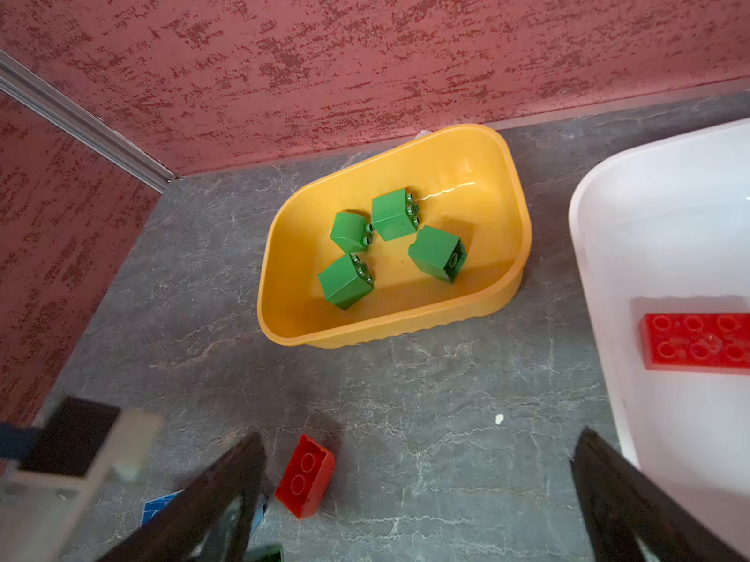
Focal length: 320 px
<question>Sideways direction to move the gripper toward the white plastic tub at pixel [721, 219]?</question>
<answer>right</answer>
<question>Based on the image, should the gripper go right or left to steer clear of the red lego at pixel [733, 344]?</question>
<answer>left</answer>
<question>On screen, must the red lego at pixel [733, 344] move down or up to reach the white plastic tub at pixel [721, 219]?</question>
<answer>up</answer>
